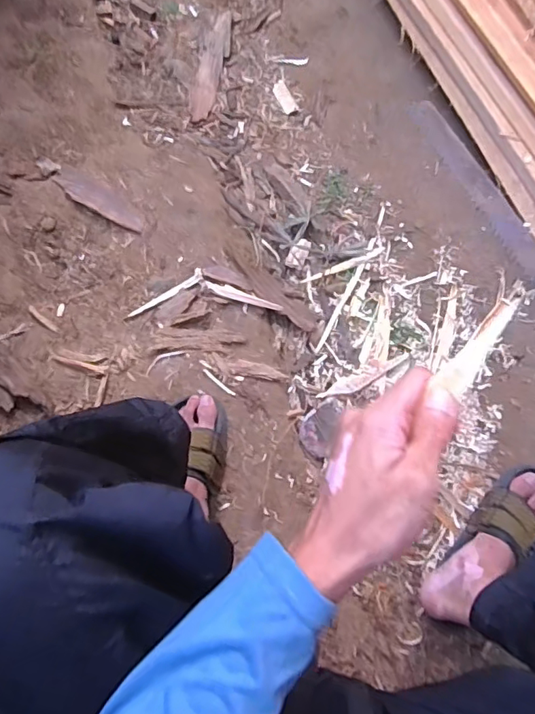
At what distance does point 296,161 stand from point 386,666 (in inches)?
33.32

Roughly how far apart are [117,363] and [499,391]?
593 millimetres

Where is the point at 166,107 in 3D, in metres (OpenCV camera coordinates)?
(-0.202, -0.502, 1.016)

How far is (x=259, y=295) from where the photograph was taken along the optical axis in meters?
0.848

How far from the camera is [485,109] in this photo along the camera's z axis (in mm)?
770

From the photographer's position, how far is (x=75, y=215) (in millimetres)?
890

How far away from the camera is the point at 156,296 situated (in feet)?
2.769

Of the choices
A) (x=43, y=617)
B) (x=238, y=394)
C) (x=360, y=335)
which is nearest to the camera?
(x=43, y=617)

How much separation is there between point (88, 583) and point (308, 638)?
13.1 cm

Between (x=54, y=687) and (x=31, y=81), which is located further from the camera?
(x=31, y=81)

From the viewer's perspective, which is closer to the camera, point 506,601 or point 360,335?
point 506,601

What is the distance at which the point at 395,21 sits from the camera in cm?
90.6

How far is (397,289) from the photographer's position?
0.921 m

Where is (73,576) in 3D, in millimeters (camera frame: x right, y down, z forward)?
(-109, 121, 307)

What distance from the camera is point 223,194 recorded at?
960 millimetres

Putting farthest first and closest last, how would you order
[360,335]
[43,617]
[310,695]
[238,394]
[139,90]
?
[139,90] → [360,335] → [238,394] → [310,695] → [43,617]

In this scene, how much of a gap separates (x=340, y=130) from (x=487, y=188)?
69.5cm

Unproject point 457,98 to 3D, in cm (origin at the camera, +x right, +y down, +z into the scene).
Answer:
(30.1, -41.4, 81.4)

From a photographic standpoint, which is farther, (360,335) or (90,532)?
(360,335)

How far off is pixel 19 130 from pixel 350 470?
93.4 cm

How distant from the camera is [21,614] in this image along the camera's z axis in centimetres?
29.7

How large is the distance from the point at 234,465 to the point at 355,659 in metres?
0.307

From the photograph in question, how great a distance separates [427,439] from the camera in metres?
0.322
